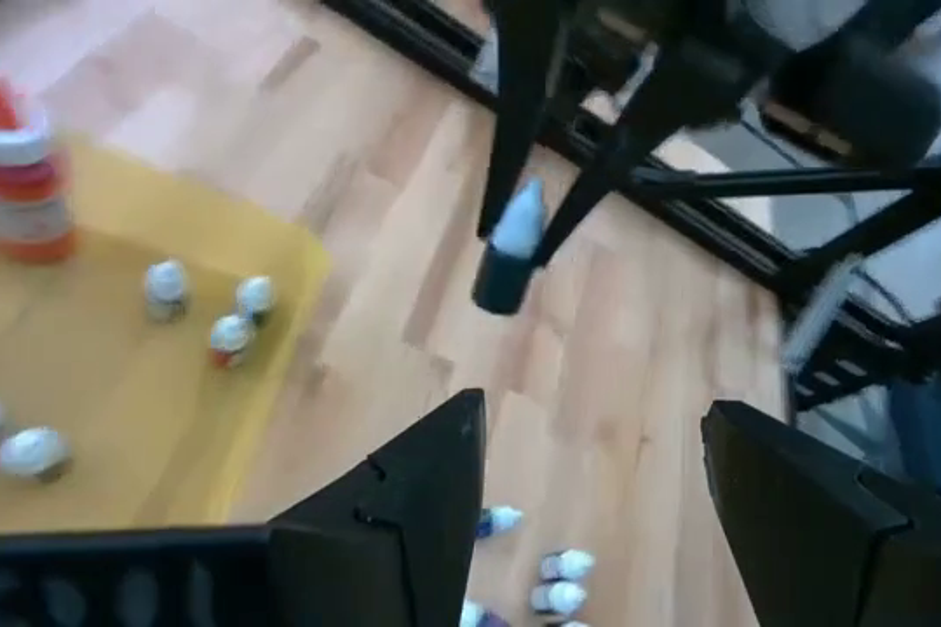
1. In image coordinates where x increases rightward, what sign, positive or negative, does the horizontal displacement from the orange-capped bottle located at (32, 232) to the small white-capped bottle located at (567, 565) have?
Positive.
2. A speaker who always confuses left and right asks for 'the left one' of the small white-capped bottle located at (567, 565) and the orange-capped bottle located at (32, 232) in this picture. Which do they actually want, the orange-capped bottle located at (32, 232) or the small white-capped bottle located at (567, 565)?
The small white-capped bottle.
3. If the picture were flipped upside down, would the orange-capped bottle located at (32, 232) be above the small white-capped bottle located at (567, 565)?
No.
